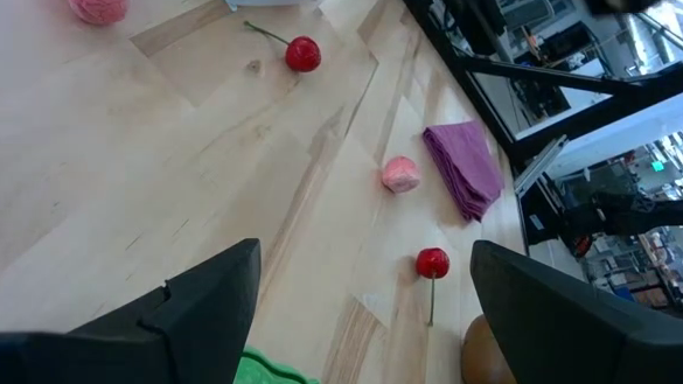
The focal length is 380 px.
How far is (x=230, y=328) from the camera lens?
83 millimetres

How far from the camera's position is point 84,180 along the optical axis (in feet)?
0.456

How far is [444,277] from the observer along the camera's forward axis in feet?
1.103

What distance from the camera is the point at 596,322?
6.4 centimetres

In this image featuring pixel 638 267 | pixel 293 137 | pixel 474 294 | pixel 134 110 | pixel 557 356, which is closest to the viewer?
pixel 557 356

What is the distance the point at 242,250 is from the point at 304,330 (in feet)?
0.366

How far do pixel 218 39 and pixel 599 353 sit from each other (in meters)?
0.241

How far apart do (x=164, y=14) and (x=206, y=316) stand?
0.195 meters

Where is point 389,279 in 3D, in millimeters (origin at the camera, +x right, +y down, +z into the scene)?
(34, 62, 269)

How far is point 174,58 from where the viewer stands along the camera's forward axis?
198 mm

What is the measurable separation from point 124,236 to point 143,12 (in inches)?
4.93

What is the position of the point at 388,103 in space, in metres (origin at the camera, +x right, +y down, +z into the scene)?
(0.049, -0.095, 0.406)

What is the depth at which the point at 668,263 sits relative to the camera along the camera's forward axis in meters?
2.370

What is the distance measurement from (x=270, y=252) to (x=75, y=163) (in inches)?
3.73

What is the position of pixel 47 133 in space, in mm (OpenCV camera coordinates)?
(-109, -22, 136)

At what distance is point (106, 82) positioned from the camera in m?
0.163

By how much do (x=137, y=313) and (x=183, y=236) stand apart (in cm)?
10.5

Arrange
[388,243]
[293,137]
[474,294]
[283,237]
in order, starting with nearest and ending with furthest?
[283,237]
[293,137]
[388,243]
[474,294]

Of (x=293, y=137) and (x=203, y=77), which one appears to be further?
(x=293, y=137)

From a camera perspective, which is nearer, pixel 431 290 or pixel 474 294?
pixel 431 290

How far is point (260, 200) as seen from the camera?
0.673 feet

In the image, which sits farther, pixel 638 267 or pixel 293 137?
pixel 638 267

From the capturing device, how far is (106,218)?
0.140 m
